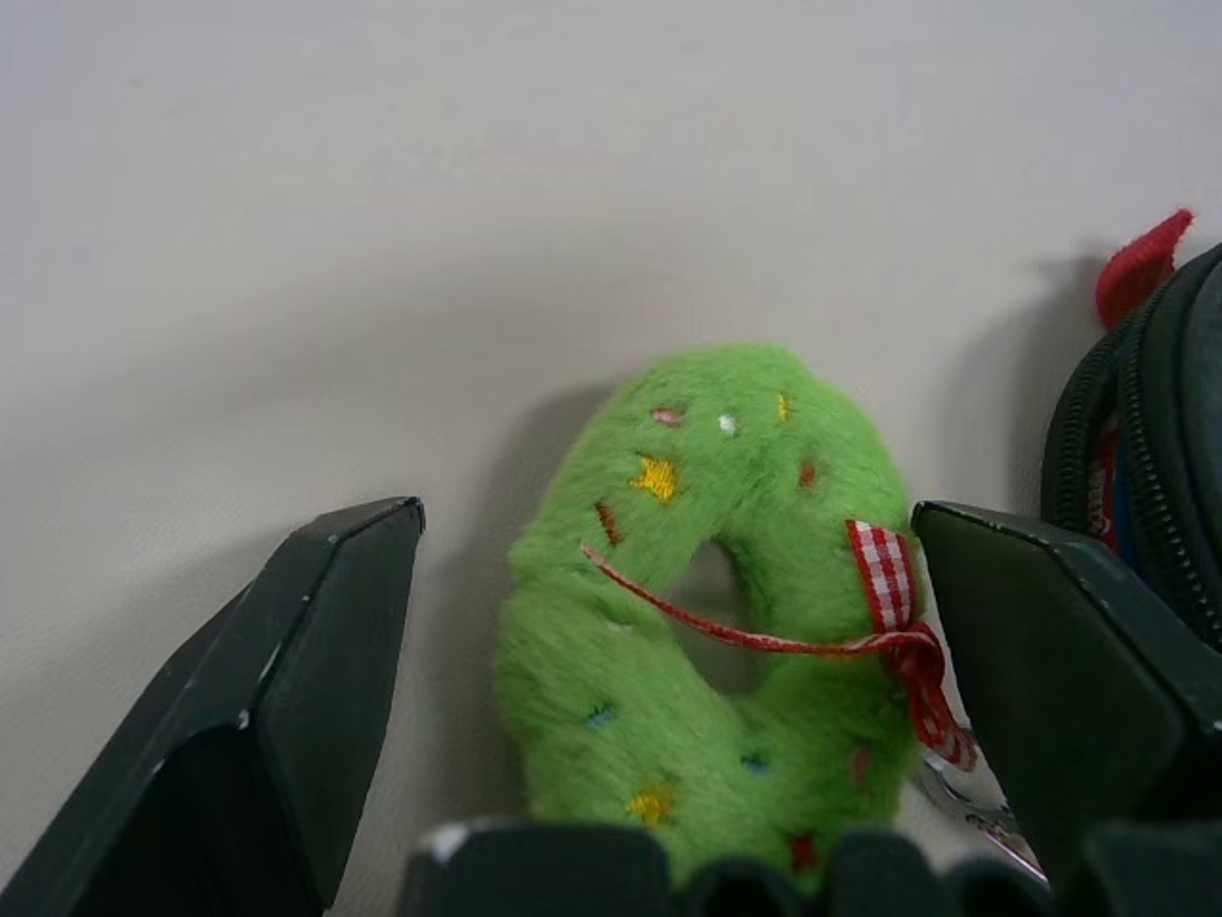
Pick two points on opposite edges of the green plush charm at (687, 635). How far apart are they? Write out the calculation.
Actual size ≈ 5.4 cm
Opposite edges: (498, 684), (912, 578)
Apparent size = sqrt((912 - 498)^2 + (684 - 578)^2) = 427 px
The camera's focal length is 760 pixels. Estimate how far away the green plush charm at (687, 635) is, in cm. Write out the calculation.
Depth = focal length * actual size / apparent size = 760 * 5.4 / 427 = 9.6 cm
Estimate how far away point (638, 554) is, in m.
0.094
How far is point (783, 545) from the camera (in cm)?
10.0
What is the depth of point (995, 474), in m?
0.132
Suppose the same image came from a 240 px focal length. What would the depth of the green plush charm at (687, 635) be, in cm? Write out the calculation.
Depth = focal length * actual size / apparent size = 240 * 5.4 / 427 = 3.0 cm
